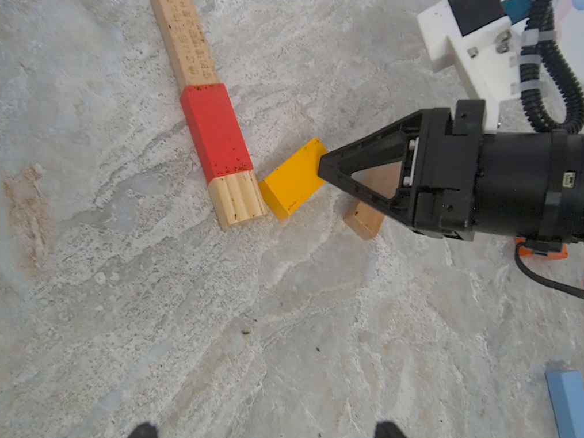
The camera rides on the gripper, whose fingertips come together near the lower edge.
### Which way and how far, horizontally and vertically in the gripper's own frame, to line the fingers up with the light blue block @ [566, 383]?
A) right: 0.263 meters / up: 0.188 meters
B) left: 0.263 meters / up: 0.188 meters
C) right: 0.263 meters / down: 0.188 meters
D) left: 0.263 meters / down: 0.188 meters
C)

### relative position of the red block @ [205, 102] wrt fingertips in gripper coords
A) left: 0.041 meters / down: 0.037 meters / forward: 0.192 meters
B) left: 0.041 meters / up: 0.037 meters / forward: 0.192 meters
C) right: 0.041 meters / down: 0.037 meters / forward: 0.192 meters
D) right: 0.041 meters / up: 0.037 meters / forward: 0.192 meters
B)

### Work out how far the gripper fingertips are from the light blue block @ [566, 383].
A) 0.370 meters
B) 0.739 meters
A)

